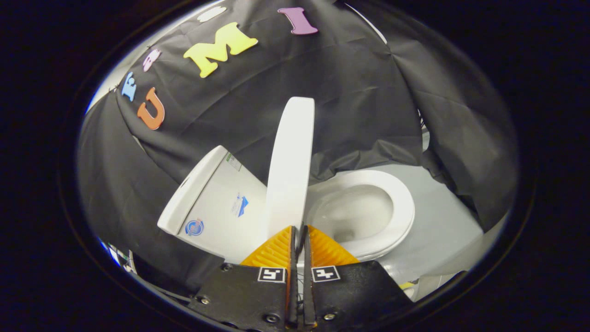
Operator: depth from camera for the surface at (377,112)
Round it. Say it as you would aloud.
Robot: seventy-seven centimetres
Operator: What's the camera's distance to the tank at (216,203)? Round it. Say it as you would aloud.
Robot: thirty-five centimetres
Operator: Compare the depth of the surface at (185,203) and the surface at (353,154); which is closer to the camera?
Robot: the surface at (185,203)
Operator: What's the depth of the surface at (246,240) in this frame? Round it. Say it as you would aloud.
Robot: thirty-seven centimetres
